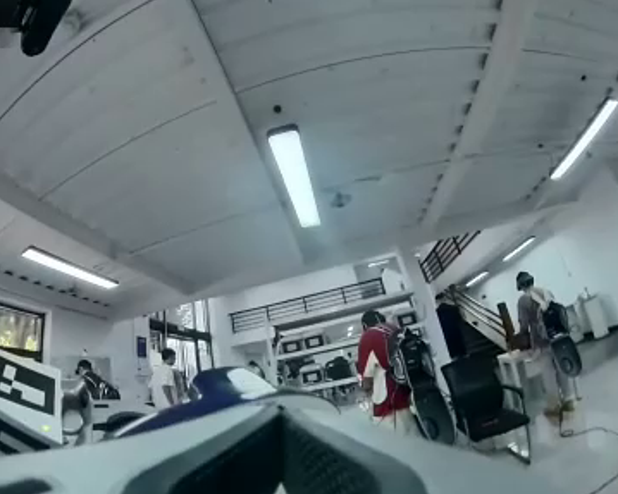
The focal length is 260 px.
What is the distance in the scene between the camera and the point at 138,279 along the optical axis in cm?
327.7

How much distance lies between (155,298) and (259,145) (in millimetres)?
3222

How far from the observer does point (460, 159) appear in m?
2.49

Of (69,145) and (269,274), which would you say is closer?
(69,145)

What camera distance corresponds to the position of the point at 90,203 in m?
1.91

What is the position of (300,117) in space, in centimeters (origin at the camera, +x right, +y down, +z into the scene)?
(-5.2, -95.8, 186.1)

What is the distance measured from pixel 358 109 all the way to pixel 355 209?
1.36 metres

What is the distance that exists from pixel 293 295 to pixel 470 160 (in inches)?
141.04

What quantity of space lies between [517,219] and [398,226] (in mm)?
2113

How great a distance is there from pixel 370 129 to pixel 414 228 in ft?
6.97

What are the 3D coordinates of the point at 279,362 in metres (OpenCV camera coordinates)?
(-0.356, 1.445, 3.032)

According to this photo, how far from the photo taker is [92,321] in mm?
3397

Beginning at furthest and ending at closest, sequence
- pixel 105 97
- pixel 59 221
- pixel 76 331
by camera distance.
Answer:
1. pixel 76 331
2. pixel 59 221
3. pixel 105 97

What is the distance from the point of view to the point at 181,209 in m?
2.35

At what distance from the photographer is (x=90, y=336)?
3283mm

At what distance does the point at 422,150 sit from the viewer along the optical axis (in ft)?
8.03

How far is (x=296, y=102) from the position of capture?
173.5 cm

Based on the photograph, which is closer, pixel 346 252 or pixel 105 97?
pixel 105 97

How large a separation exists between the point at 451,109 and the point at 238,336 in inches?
179.34

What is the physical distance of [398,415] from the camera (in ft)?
4.97

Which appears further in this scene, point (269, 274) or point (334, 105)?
point (269, 274)

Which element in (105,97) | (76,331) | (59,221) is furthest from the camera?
(76,331)

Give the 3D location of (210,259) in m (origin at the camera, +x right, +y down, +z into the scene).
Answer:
(-1.299, 0.144, 3.295)
